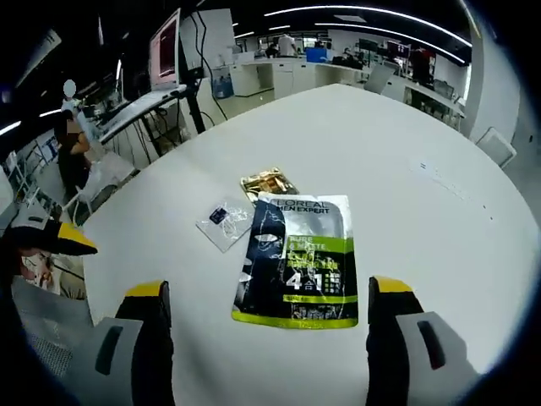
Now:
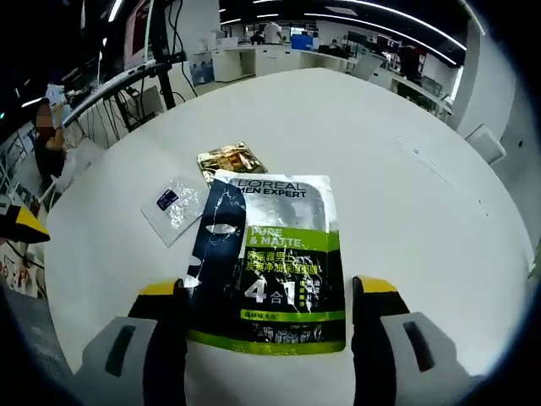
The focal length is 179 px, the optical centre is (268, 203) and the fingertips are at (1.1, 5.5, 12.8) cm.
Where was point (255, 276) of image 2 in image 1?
[293, 271]
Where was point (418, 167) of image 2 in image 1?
[424, 181]
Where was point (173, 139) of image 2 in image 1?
[210, 161]
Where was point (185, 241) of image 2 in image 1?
[238, 248]
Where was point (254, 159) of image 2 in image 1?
[287, 182]
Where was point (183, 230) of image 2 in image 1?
[235, 239]
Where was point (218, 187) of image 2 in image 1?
[262, 206]
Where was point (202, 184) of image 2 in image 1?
[247, 203]
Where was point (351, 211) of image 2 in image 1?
[366, 222]
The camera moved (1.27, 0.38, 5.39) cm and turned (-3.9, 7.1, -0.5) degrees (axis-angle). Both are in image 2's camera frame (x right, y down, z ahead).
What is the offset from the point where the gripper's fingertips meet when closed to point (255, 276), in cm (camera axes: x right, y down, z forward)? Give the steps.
Same point in image 1: (293, 271)
Lens distortion: small
With the camera's turn undone = (293, 271) rotated by (3.9, -7.1, 0.5) degrees = (270, 257)
Disparity in y = 257 - 276 = -19 px
Pixels from centre = 257 - 203 = 54 px
Depth = (focal length · move down - pixels from centre · move ahead) / disparity = (179 · 0.38 - 54 · 5.39) / (-19) = (68.02 - 291.06) / (-19) = -223.04 / (-19) = 11.7 cm
Right of the camera ≈ -0.9 cm
Down from the camera ≈ 5.1 cm
Offset = (right, down, depth) - fingertips = (-0.9, 5.1, 11.7) - (1.1, 5.5, 12.8) = (-2.0, -0.4, -1.1) cm
Would the fingertips close on that exact spot? maybe
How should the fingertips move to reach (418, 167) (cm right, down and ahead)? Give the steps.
Same point in image 1: (424, 181)
Lens distortion: too large to triangulate
Estimated depth ≈ 20.6 cm
Right of the camera ≈ 23.8 cm
Down from the camera ≈ -5.7 cm
Offset = (right, down, depth) - fingertips = (23.8, -5.7, 20.6) - (1.1, 5.5, 12.8) = (22.7, -11.2, 7.8) cm
Would the fingertips close on that exact spot? no
